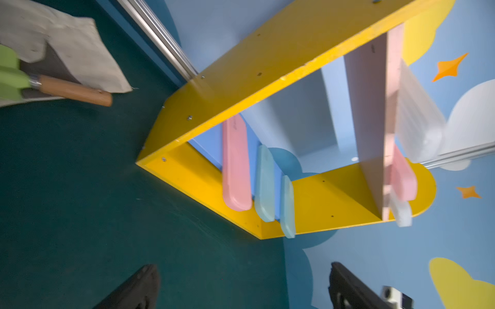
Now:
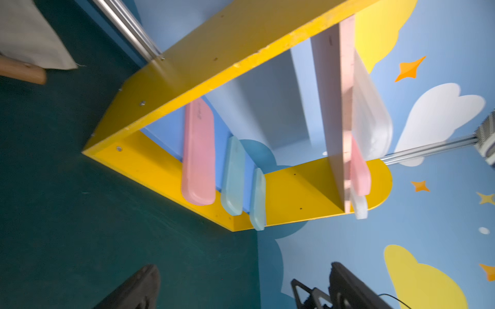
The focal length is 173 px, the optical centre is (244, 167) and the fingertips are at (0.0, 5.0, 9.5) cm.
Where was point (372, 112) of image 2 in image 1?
[422, 113]
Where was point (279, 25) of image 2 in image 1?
[324, 39]
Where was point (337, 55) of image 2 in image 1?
[382, 61]
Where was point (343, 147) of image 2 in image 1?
[385, 150]
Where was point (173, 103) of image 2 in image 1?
[221, 116]
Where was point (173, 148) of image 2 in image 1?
[214, 157]
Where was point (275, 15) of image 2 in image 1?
[317, 30]
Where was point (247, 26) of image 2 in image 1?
[288, 42]
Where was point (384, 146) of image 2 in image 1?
[437, 147]
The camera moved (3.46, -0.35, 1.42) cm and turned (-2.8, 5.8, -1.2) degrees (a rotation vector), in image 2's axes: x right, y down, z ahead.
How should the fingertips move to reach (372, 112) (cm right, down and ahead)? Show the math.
Same point in image 1: (422, 113)
Lens distortion: small
Corrected for the turn = (422, 113) rotated by (2.8, -5.8, 1.2) degrees = (393, 112)
Parallax in x = 393 - 372 = 21 px
Pixels from centre = 393 - 244 = 149 px
Depth = (focal length × move right - pixels from centre × move ahead) / parallax = (173 × 3.46 - 149 × 1.42) / 21 = (598.58 - 211.58) / 21 = 387 / 21 = 18.4 cm
Right of the camera ≈ 13.6 cm
Down from the camera ≈ -5.6 cm
From the fingertips = (right, down, depth) - fingertips = (13.6, -5.6, 18.4) - (0.0, 5.0, 9.5) = (13.6, -10.6, 8.9) cm
Between the fingers? no
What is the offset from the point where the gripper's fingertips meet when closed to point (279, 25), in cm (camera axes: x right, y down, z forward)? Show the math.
Same point in image 1: (324, 39)
Lens distortion: small
Corrected for the turn = (324, 39) rotated by (2.8, -5.8, 1.2) degrees = (309, 33)
Parallax in x = 309 - 279 = 30 px
Pixels from centre = 309 - 244 = 65 px
Depth = (focal length × move right - pixels from centre × move ahead) / parallax = (173 × 3.46 - 65 × 1.42) / 30 = (598.58 - 92.3) / 30 = 506.28 / 30 = 16.9 cm
Right of the camera ≈ 3.4 cm
Down from the camera ≈ -13.0 cm
From the fingertips = (right, down, depth) - fingertips = (3.4, -13.0, 16.9) - (0.0, 5.0, 9.5) = (3.4, -18.0, 7.4) cm
Between the fingers? no
